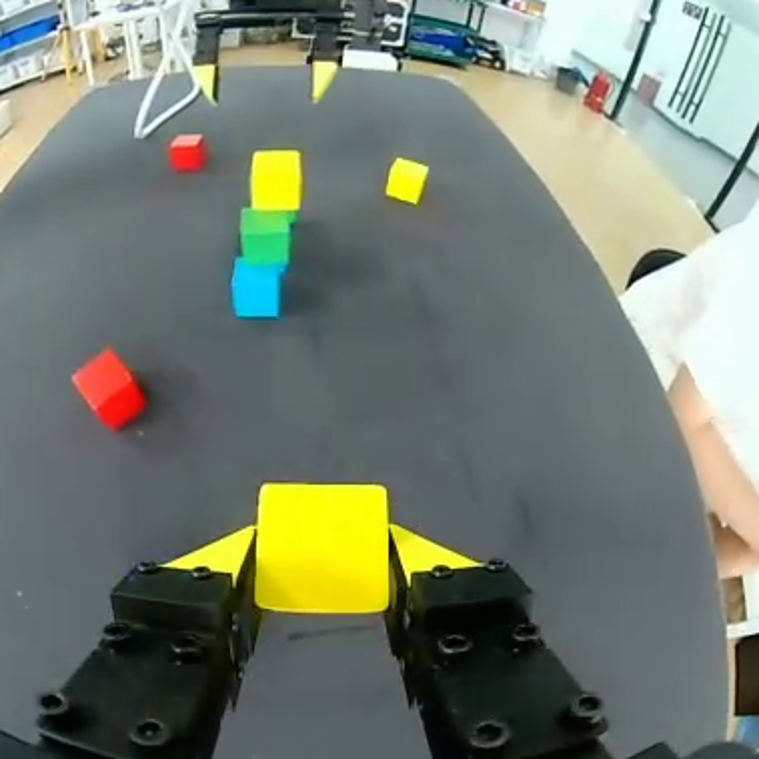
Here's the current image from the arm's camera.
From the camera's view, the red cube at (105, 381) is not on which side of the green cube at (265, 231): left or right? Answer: Right.
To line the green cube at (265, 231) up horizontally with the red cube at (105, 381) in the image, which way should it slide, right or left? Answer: Left.
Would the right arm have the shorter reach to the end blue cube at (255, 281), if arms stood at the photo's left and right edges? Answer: No.
